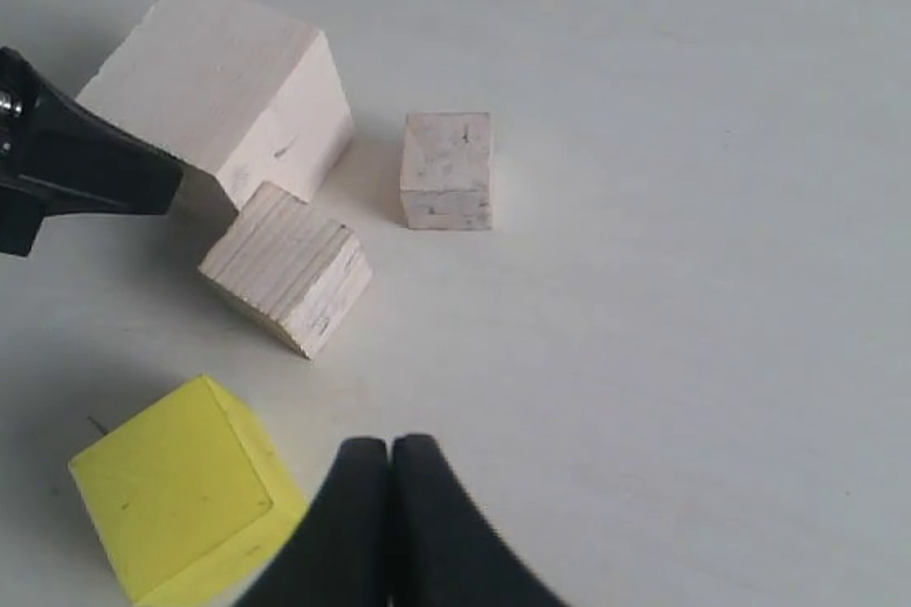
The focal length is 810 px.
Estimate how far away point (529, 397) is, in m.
0.348
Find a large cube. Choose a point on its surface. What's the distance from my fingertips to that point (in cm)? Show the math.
Where the fingertips would meet: pixel (389, 498), depth ≈ 12.0 cm
Large cube: pixel (225, 95), depth ≈ 33.8 cm
Ahead = object depth − fingertip depth = 33.8 − 12.0 = 21.8 cm
Right of the fingertips ≈ -6.5 cm
Down from the fingertips ≈ -10.6 cm
Total distance = √(ahead² + right² + down²) = √(21.8² + (-6.5)² + (-10.6)²) = 25.1 cm
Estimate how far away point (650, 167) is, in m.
0.380
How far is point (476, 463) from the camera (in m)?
0.342
